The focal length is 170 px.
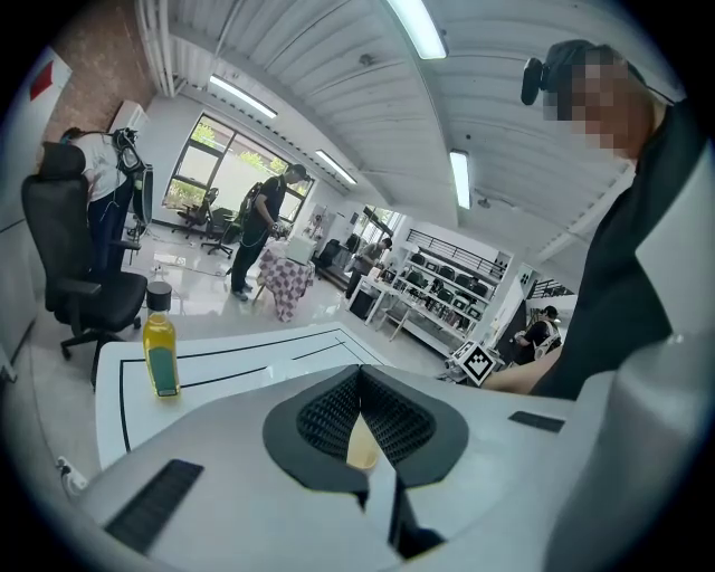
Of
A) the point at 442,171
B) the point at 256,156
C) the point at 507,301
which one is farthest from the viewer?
the point at 507,301

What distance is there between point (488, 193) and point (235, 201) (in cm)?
561.5

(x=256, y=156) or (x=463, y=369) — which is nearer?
(x=463, y=369)

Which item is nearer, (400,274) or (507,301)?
(400,274)

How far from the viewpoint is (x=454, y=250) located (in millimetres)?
5869

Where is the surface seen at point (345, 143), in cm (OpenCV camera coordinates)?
(-26.9, -271.0, 272.5)

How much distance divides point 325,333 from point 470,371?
1.712 ft

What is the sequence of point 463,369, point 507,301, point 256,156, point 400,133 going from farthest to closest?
point 507,301, point 256,156, point 400,133, point 463,369

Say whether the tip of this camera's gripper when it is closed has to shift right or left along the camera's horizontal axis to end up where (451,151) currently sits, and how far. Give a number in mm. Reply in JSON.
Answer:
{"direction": "right", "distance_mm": 1015}

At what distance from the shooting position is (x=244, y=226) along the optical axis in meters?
1.701

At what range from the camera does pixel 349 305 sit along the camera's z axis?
3456 millimetres

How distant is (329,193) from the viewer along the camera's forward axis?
15.712 feet

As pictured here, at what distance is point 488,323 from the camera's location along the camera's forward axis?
9.857 feet

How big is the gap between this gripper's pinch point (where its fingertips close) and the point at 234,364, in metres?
0.394

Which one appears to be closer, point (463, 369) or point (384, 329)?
point (463, 369)

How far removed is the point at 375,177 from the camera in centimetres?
367.3

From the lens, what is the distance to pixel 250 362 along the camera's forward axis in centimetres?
35.5

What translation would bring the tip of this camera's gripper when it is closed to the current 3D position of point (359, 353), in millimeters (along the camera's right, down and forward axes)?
(-10, 227, 533)

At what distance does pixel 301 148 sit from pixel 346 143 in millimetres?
1852

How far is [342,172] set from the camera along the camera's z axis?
3.389 m

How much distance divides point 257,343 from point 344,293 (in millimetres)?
3935

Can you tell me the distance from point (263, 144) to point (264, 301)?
423.6 cm

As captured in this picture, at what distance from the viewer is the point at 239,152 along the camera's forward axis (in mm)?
3078

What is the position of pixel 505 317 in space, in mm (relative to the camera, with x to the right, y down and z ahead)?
(4752, 1133, 4457)

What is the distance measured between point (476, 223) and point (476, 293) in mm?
1655

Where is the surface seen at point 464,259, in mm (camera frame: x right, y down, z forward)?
(4264, -959, 6238)

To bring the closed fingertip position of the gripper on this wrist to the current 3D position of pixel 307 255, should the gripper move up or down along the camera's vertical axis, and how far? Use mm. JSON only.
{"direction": "up", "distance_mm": 368}
